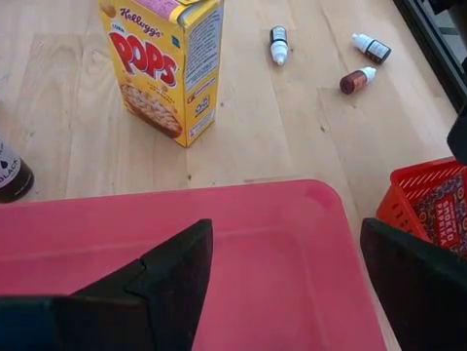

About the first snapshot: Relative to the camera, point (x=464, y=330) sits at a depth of 58 mm.
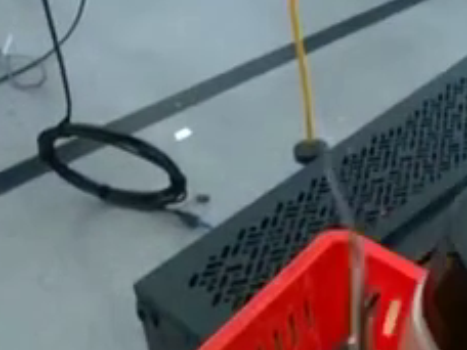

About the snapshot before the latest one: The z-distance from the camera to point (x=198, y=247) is 88 mm.
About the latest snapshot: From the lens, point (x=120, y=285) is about 1347 mm away.
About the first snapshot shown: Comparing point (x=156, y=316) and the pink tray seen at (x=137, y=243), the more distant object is the pink tray seen at (x=137, y=243).
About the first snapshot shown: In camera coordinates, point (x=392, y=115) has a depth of 325 mm.
